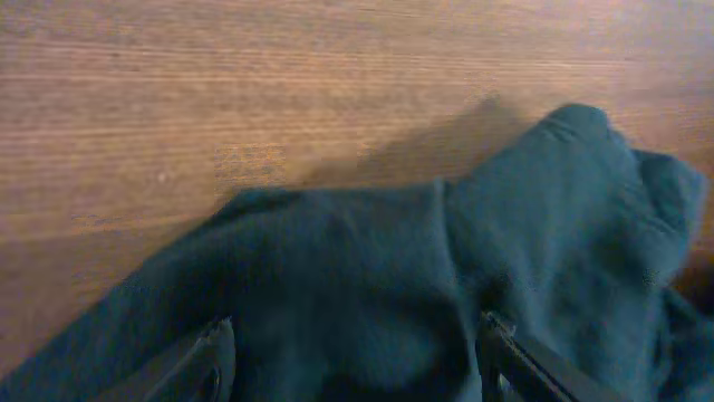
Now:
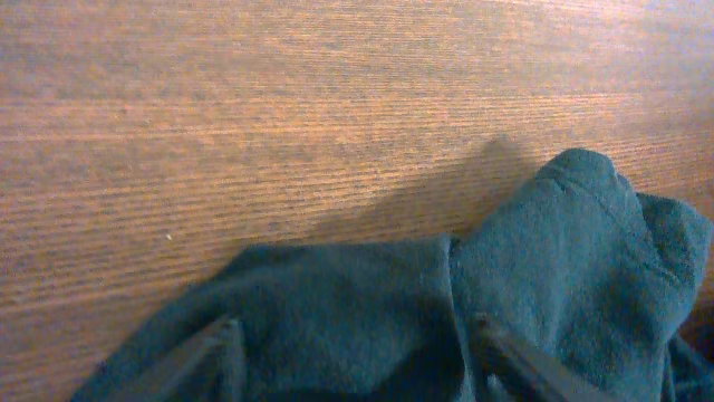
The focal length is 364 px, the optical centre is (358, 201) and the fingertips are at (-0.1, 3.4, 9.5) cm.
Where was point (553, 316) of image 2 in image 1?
[548, 261]
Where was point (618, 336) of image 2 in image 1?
[612, 282]
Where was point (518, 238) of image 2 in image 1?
[512, 183]
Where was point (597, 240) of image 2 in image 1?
[592, 191]
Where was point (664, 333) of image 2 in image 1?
[657, 277]
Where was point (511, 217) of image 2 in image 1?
[506, 162]
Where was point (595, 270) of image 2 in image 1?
[589, 219]
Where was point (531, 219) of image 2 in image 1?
[526, 166]
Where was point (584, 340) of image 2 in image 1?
[577, 287]
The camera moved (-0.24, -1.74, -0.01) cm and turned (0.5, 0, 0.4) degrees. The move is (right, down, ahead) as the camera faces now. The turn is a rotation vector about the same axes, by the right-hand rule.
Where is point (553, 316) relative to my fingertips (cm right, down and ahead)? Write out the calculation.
Match in image 1: (548, 261)
Lens distortion: small
Without the rotation = (548, 261) rotated by (-0.5, 0, -0.4) degrees = (549, 263)
Shift in y = 263 - 316 = -53 px
Pixels from centre = 263 - 201 = 62 px
Depth = (focal length * move down - pixels from centre * move ahead) / shift = (364 * (-1.74) - 62 * (-0.01)) / (-53) = (-633.36 - (-0.62)) / (-53) = -632.74 / (-53) = 11.9 cm
Right of the camera = (x - centre x) * depth / focal length = (553 - 358) * 11.9 / 364 = 6.4 cm
Down from the camera = (y - centre y) * depth / focal length = (316 - 201) * 11.9 / 364 = 3.8 cm
From the fingertips = (right, down, depth) - fingertips = (6.4, 3.8, 11.9) - (-0.1, 3.4, 9.5) = (6.5, 0.4, 2.4) cm
Is that point where the fingertips would close? no
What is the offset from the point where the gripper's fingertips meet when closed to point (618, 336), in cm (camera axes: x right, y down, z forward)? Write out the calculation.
Match in image 1: (612, 282)
Lens distortion: small
Without the rotation = (612, 282) rotated by (-0.5, 0, -0.4) degrees = (613, 284)
Shift in y = 284 - 336 = -52 px
Pixels from centre = 284 - 201 = 83 px
Depth = (focal length * move down - pixels from centre * move ahead) / shift = (364 * (-1.74) - 83 * (-0.01)) / (-52) = (-633.36 - (-0.83)) / (-52) = -632.53 / (-52) = 12.2 cm
Right of the camera ~ 8.9 cm
Down from the camera ~ 4.6 cm
From the fingertips = (right, down, depth) - fingertips = (8.9, 4.6, 12.2) - (-0.1, 3.4, 9.5) = (9.0, 1.2, 2.7) cm
Is that point where the fingertips would close? no
